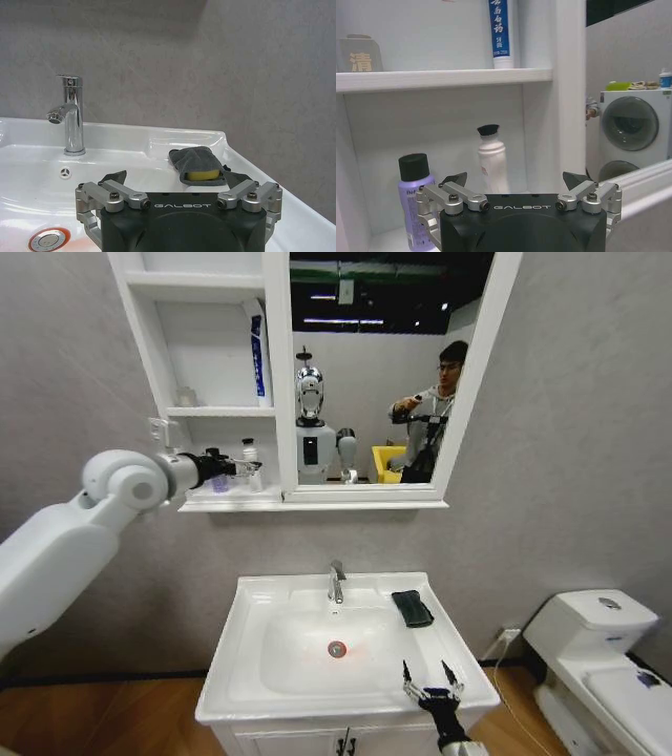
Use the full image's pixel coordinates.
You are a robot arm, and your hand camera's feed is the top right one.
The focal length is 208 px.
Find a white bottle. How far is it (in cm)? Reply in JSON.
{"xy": [492, 165], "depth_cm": 28.9}
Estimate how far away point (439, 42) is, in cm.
30.6
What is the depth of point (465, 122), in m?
0.346
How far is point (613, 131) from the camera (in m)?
1.676
